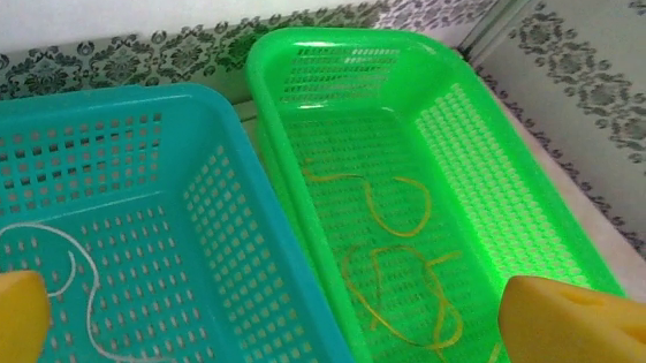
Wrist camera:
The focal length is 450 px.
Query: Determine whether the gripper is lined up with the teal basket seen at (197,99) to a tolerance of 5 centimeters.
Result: no
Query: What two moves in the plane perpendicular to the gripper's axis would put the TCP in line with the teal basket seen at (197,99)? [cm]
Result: left by 5.7 centimeters, then down by 5.6 centimeters
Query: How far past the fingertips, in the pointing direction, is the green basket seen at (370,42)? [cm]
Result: 39.4 centimeters
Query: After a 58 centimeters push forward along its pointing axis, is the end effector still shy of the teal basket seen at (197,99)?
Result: no
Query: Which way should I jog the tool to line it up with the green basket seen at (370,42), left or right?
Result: right
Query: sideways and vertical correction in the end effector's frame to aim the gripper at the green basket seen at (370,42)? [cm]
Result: right by 10.0 centimeters, then down by 5.1 centimeters
